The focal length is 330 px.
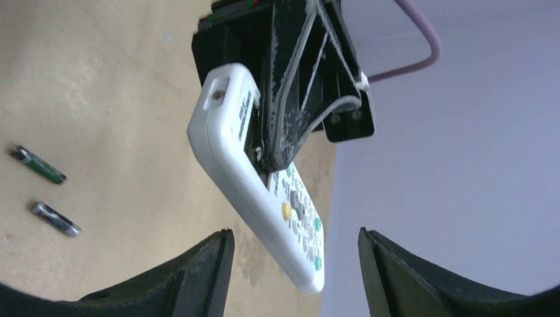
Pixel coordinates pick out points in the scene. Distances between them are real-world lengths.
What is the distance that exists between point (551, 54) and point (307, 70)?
793mm

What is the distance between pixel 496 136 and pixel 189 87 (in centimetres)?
63.2

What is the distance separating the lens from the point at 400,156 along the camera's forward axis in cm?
77.4

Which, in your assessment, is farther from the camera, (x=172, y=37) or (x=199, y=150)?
(x=172, y=37)

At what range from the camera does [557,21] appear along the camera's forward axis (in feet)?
2.282

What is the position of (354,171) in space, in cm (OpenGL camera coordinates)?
(18.6, -3.2, -81.8)

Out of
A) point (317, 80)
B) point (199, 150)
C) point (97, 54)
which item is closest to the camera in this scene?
point (199, 150)

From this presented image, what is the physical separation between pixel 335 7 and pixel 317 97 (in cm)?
4.9

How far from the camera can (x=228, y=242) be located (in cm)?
14.3

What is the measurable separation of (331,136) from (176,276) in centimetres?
21.6

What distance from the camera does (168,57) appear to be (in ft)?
1.325

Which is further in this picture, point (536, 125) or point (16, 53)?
point (536, 125)

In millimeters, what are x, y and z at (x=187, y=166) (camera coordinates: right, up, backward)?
(-115, -11, -425)

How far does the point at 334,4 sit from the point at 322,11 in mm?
17

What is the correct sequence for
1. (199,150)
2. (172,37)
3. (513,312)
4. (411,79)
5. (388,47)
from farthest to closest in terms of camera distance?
(388,47)
(411,79)
(172,37)
(199,150)
(513,312)

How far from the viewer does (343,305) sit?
735 mm

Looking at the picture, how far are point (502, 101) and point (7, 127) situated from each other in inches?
32.54

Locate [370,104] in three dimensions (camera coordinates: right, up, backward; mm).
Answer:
(75, 45, -271)

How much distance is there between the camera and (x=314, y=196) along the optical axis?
72.1 centimetres

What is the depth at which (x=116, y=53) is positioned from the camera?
0.350m

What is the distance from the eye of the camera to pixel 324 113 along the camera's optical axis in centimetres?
18.4

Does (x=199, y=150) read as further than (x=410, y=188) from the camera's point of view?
No

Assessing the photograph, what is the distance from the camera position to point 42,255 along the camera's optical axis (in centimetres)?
28.9
